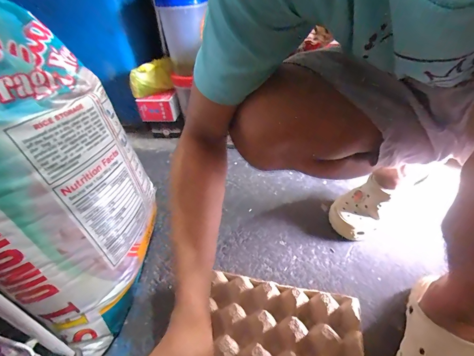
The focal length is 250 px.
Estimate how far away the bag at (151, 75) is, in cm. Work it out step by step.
Edges: (129, 83), (172, 70)
True size: about 16.4 cm
Apparent size = sqrt((172 - 129)^2 + (83 - 70)^2) = 45 px
Distance = focal length * true size / apparent size = 250 * 16.4 / 45 = 91.1 cm
